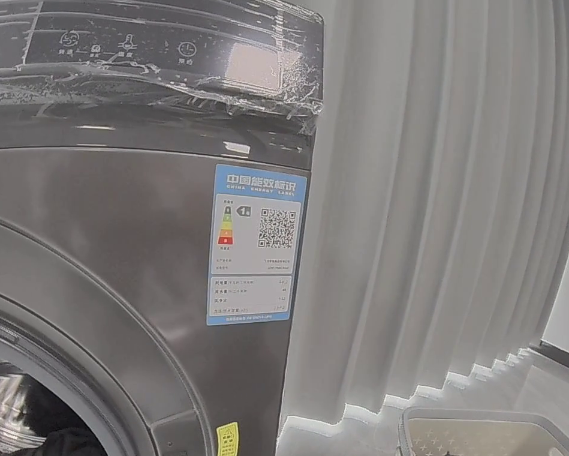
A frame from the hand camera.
The laundry basket near (507, 436) lies at a distance from the point at (548, 108) of about 58 in.
Going straight from the point at (110, 50) to the washing machine near (75, 206) covers 4 in.
Of the point at (476, 79) and the laundry basket near (507, 436), the shallower in depth is the laundry basket near (507, 436).
The distance between the lens and the washing machine near (75, 206) is 7 in.
Of the point at (544, 248) and the point at (548, 108), the more remote from the camera is the point at (544, 248).
The depth of the point at (421, 80) is 32 in.
